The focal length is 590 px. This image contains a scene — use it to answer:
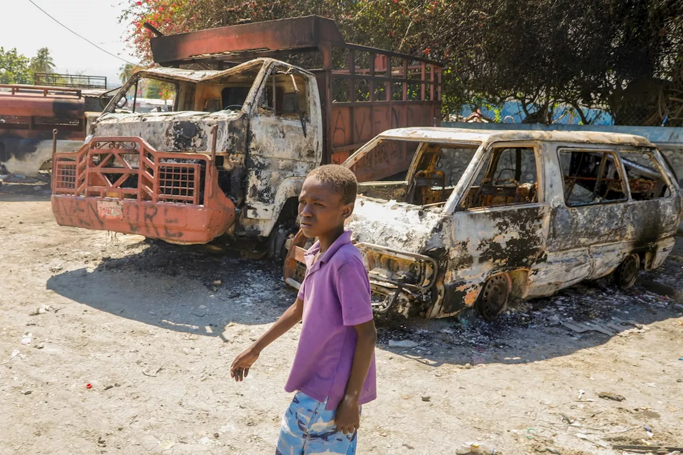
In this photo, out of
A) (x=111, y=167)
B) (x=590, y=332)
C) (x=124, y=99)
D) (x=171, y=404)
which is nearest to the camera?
(x=171, y=404)

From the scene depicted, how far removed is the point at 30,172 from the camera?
11.6 metres

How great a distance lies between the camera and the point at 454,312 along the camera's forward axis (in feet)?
14.9

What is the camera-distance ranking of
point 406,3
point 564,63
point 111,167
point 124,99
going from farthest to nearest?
1. point 406,3
2. point 564,63
3. point 124,99
4. point 111,167

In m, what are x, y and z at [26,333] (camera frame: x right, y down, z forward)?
(-2.39, 0.80, 4.45)

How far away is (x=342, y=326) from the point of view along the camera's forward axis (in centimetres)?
199

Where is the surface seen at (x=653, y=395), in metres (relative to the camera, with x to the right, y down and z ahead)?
(2.03, 1.09, 3.81)

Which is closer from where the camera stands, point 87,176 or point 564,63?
point 87,176

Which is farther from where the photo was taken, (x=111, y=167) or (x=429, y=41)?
(x=429, y=41)

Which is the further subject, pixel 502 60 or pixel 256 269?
pixel 502 60

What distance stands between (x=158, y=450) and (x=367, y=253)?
2.23m

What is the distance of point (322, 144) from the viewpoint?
22.8 ft

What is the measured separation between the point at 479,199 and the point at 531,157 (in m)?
2.29

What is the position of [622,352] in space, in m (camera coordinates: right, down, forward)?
(2.18, 0.97, 4.55)

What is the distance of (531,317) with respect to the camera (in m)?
5.23

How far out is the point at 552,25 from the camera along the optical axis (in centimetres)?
952

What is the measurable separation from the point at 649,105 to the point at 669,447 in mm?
8261

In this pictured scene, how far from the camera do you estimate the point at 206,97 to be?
7746mm

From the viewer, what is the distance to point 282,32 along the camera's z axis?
701cm

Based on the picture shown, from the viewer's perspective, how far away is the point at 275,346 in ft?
14.4

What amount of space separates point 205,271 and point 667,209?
494 cm

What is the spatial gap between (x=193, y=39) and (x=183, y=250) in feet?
9.66

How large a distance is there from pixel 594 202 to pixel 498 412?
274cm
